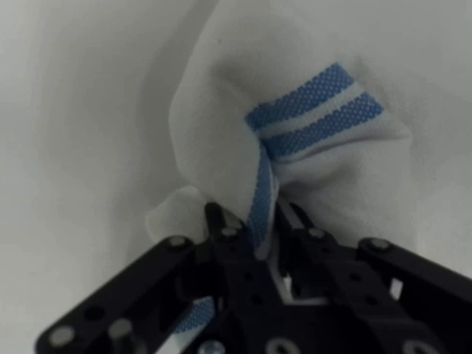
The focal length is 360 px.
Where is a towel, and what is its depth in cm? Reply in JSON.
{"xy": [282, 131], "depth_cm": 14.8}
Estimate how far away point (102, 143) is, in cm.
17.9
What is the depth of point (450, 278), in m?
0.106
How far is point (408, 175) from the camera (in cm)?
15.2
